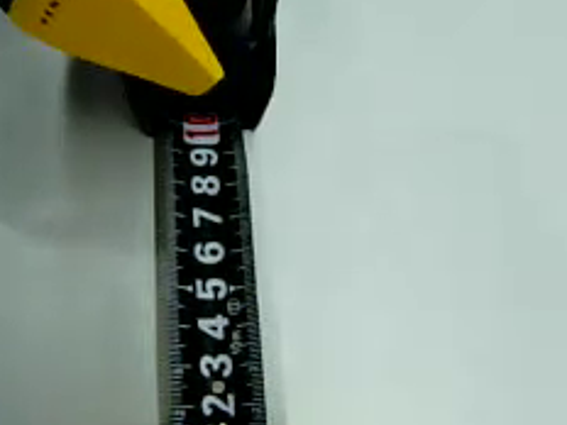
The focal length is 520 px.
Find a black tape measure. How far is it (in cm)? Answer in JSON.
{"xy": [213, 374], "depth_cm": 11.3}
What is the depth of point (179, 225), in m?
0.129
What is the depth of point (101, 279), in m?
0.146
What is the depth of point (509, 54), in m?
0.177
